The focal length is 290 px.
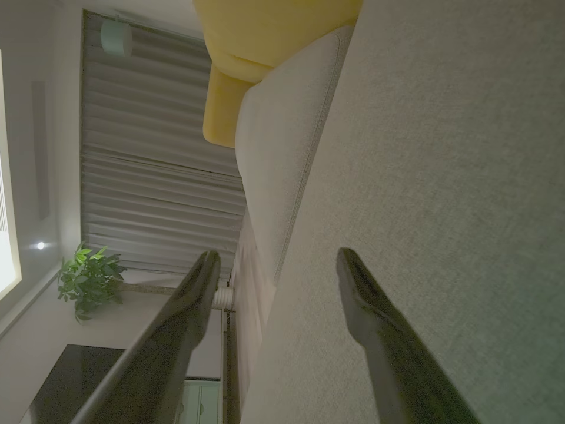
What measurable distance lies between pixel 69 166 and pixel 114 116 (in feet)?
2.600

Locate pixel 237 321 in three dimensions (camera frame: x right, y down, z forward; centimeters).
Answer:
(-46.9, 114.5, 293.2)

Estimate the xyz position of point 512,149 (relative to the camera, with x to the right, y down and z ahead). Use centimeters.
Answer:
(9.7, -2.6, 12.5)

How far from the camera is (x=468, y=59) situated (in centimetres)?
15.9

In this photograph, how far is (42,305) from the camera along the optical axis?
2.946m

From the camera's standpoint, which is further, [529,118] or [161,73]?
[161,73]

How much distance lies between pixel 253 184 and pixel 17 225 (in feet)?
10.867

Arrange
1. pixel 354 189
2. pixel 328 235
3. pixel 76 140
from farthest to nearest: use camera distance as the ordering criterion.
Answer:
pixel 76 140 > pixel 328 235 > pixel 354 189

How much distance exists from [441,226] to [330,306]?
0.121 meters

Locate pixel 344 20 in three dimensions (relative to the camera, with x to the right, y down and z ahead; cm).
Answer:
(11.9, -36.9, 58.7)

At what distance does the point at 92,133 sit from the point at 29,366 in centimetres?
249.8

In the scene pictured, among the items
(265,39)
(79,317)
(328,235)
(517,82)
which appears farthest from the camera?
(79,317)

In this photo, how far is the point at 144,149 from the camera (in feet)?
11.529

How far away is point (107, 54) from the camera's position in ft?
10.331

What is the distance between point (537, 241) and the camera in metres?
0.108

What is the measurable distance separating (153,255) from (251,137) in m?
3.356

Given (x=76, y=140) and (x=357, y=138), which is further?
(x=76, y=140)

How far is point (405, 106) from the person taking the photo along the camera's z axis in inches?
7.98

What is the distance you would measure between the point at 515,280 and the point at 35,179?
13.358ft

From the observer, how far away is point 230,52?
4.628 feet

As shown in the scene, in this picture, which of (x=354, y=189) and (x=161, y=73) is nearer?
(x=354, y=189)

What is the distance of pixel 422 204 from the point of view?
0.167 m

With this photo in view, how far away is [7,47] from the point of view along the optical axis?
7.907ft
